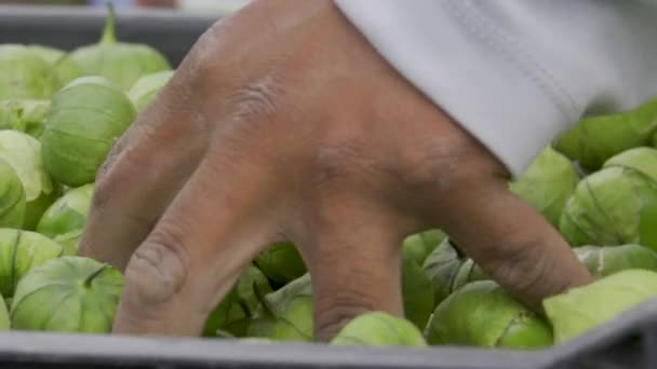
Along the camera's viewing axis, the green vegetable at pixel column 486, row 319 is 31.3 in out.
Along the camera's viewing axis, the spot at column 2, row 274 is 33.3 in out.
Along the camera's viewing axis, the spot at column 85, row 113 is 38.2 in out.
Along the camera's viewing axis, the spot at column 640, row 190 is 37.2 in out.
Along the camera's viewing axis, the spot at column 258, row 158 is 30.2 in out.
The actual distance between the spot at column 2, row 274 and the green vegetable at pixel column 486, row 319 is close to 7.6 in.
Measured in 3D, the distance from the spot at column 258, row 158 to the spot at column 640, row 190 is 9.4 in.
